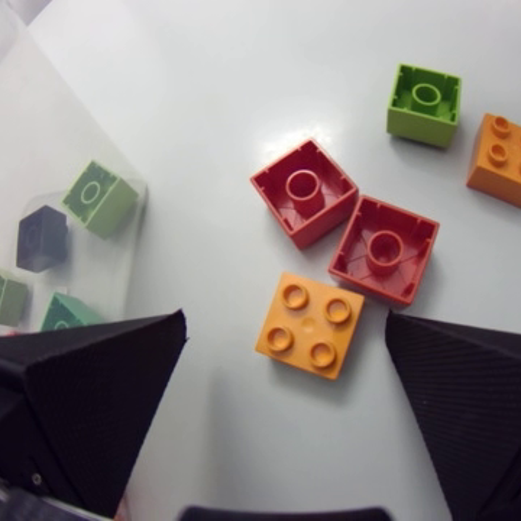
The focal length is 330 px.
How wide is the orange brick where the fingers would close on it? 3.1 centimetres
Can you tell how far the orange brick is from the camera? 11.2 centimetres
